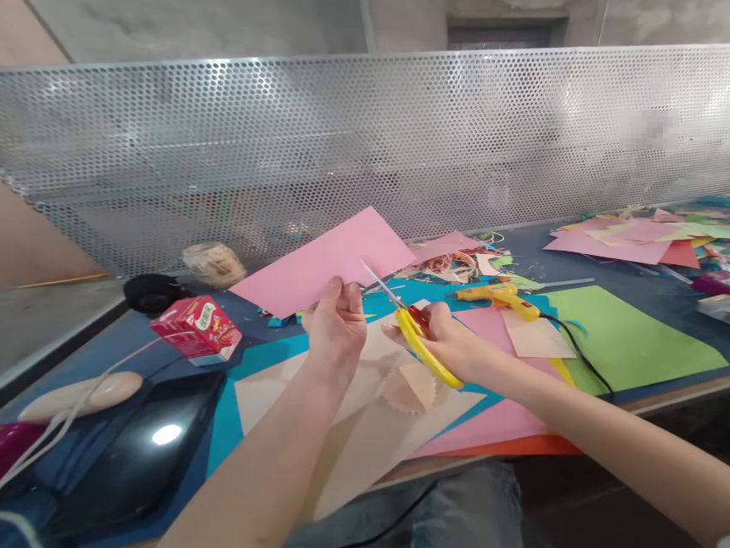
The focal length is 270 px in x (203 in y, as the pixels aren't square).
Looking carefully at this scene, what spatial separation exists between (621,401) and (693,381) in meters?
0.095

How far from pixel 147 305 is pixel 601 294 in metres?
0.800

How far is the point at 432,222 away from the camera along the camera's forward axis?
704mm

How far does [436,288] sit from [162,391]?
414mm

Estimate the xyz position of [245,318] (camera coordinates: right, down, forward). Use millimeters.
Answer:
(-202, 102, 530)

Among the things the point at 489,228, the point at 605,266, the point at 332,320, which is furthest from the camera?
the point at 489,228

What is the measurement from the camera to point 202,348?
1.331 ft

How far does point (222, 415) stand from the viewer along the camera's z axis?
0.339 meters

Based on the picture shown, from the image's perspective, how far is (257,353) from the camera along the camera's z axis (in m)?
0.435

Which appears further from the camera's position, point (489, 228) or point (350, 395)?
point (489, 228)

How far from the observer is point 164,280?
63.3 centimetres

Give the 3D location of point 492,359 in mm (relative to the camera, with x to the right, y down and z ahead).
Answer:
(107, 94, 210)

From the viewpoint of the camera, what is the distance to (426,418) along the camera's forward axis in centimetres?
27.0

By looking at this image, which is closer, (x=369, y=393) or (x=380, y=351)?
(x=369, y=393)

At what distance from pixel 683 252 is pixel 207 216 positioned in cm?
103.4

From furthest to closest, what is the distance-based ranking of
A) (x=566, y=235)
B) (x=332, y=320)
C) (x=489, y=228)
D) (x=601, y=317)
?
(x=489, y=228) → (x=566, y=235) → (x=601, y=317) → (x=332, y=320)

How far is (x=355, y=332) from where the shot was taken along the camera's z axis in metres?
0.308

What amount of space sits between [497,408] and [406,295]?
0.880 feet

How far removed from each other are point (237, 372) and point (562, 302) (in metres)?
0.494

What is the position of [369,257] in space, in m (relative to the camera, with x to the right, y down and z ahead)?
(0.007, -0.023, 0.294)

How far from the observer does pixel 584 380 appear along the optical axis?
26.4 cm

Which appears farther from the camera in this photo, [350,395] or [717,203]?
[717,203]

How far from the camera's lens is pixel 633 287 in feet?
1.251
